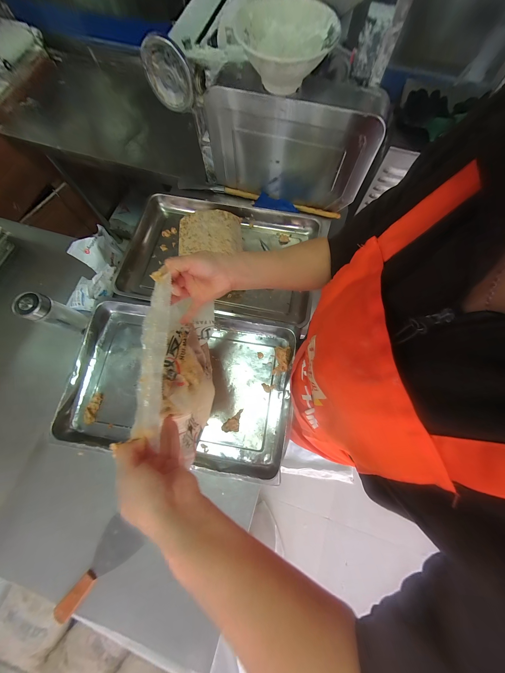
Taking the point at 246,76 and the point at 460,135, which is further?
the point at 246,76

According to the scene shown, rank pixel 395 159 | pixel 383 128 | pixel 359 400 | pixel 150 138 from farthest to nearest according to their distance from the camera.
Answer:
pixel 150 138, pixel 395 159, pixel 383 128, pixel 359 400

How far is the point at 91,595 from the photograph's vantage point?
455 mm

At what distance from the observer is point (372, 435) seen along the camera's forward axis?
0.20m

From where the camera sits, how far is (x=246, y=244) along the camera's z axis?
0.72 meters

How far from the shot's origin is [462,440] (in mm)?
142

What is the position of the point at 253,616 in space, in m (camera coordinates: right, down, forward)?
(0.001, 0.217, 0.167)

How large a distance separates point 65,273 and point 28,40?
122.7cm

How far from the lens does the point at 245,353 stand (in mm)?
633

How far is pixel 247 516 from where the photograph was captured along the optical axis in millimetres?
510

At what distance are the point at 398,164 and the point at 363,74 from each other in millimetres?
221

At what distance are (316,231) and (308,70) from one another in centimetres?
34.5

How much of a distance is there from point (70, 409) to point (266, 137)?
90.3 cm

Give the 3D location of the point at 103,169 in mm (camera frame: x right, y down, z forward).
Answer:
(-682, -766, 988)

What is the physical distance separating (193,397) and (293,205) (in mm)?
719

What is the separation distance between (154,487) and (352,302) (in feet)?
0.88

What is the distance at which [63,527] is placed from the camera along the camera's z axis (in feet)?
1.73

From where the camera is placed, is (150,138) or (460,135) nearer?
(460,135)

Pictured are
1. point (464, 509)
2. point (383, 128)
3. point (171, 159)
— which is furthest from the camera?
point (171, 159)

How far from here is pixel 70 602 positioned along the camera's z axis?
452mm

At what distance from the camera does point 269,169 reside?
679 mm

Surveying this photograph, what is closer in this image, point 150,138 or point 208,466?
point 208,466

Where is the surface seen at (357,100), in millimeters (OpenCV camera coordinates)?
(259, -582, 532)
